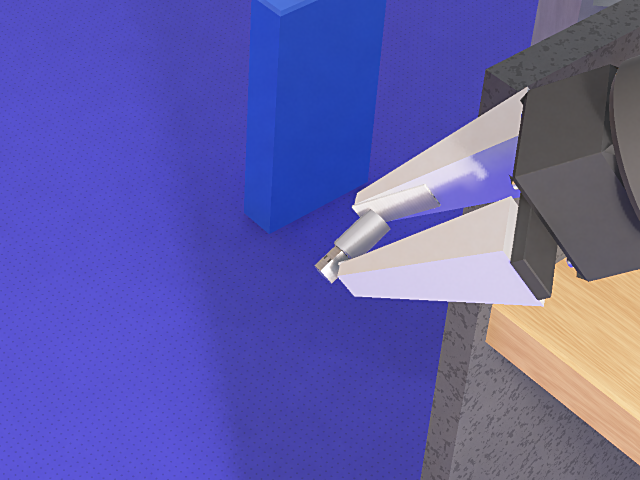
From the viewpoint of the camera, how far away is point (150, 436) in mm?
1789

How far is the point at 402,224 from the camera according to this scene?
207.8cm

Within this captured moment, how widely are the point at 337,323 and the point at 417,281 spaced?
1.343 metres

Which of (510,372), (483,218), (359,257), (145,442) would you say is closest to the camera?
(483,218)

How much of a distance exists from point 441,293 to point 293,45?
1.292 meters

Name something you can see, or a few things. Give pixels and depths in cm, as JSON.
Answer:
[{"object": "plug", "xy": [353, 243], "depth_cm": 63.1}]

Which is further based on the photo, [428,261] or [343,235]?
[343,235]

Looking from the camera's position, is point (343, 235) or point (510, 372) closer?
point (343, 235)

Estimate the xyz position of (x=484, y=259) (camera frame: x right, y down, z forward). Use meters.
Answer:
(0.058, 0.007, 0.568)

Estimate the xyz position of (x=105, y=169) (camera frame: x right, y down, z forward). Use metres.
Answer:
(-0.285, -0.094, 2.125)

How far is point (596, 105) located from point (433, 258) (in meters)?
0.081

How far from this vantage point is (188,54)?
232.6 cm

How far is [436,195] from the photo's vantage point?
630 mm

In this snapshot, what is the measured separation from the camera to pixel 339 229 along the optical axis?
206.4cm

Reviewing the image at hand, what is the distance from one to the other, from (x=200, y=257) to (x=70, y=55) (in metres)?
0.464

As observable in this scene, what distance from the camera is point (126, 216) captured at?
81.03 inches

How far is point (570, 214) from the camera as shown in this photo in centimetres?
56.8

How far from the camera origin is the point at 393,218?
0.643 metres
